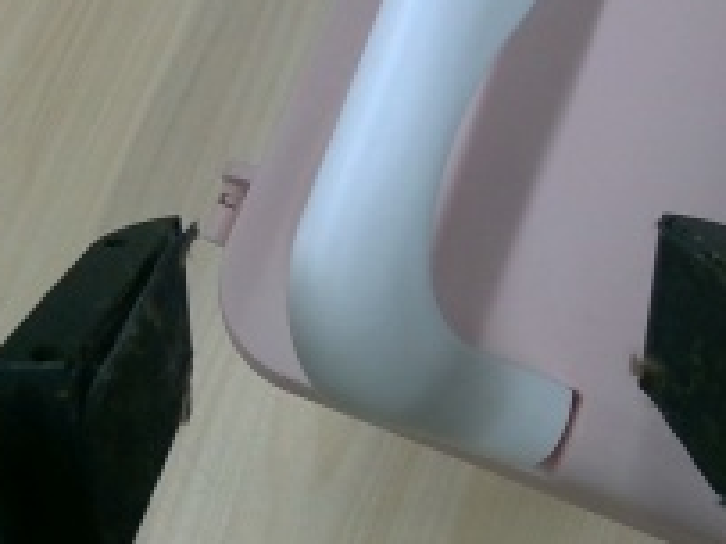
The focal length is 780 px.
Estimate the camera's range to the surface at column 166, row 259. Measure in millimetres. The surface at column 166, row 259 has a depth from the camera of 90 mm.
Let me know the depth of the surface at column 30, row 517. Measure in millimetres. The z-distance from the camera to the surface at column 30, row 517 is 72 mm.
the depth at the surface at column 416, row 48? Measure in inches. The range from the camera to the surface at column 416, row 48 is 4.5 in.
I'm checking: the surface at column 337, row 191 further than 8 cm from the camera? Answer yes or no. Yes
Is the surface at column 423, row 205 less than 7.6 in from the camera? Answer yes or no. Yes
